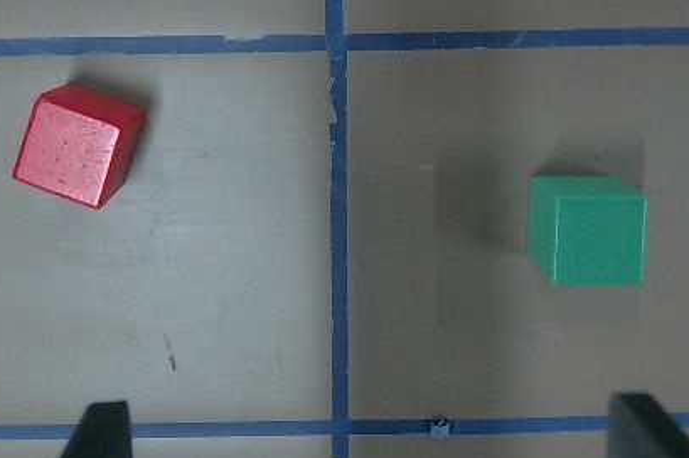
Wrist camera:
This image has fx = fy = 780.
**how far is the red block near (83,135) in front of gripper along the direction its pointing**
244 mm.

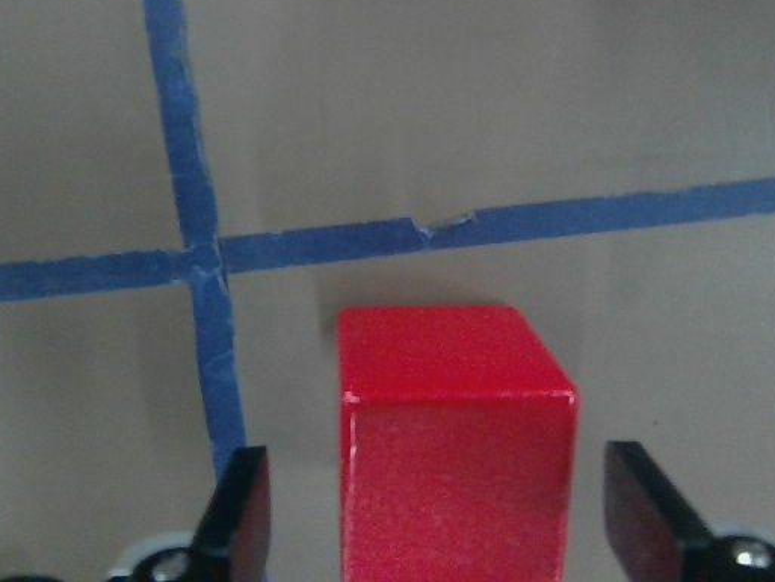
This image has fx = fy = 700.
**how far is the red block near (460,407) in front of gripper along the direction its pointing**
10 mm.

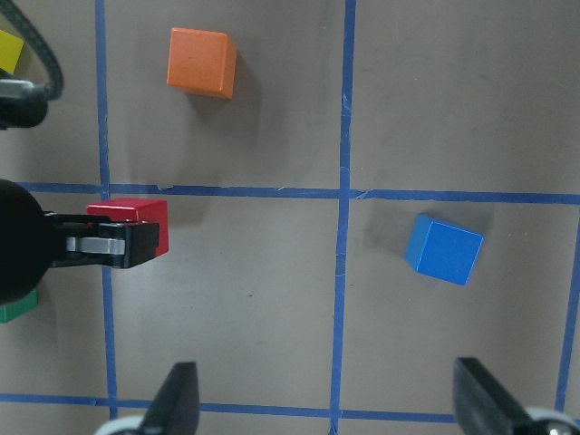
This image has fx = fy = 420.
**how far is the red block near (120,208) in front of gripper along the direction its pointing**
193 mm.

